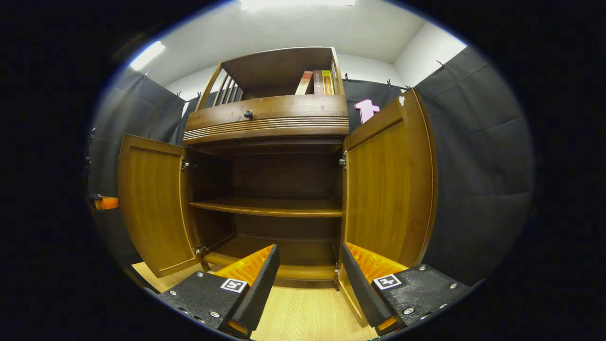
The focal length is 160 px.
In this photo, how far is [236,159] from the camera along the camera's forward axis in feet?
2.657

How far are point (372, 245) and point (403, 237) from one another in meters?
0.096

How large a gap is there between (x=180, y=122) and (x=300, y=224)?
1.365 metres

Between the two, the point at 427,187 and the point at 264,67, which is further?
the point at 264,67

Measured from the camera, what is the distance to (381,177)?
0.217 m

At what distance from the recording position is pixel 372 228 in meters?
0.236

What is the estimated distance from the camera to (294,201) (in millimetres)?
624

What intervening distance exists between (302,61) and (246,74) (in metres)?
0.345

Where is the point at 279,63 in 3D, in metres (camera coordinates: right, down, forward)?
(-0.138, -0.688, 0.610)

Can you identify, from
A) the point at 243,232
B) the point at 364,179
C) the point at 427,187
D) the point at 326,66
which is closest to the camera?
the point at 427,187

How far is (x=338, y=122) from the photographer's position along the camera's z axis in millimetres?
389

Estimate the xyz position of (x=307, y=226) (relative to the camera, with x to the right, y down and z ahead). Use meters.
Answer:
(0.016, 0.336, 0.808)

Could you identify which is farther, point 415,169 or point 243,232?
point 243,232

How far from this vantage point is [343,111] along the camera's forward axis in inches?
15.55

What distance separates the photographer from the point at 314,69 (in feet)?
2.161

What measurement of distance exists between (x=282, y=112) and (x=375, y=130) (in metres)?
0.278

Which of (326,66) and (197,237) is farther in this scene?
(326,66)

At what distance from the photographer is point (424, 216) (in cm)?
11.4

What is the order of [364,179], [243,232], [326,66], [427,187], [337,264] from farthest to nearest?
[243,232], [326,66], [337,264], [364,179], [427,187]

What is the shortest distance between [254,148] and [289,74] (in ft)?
2.029

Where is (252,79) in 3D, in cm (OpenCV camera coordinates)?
(-32.7, -67.5, 73.1)

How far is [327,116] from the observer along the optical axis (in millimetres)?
393

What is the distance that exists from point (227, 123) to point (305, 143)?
0.835 ft
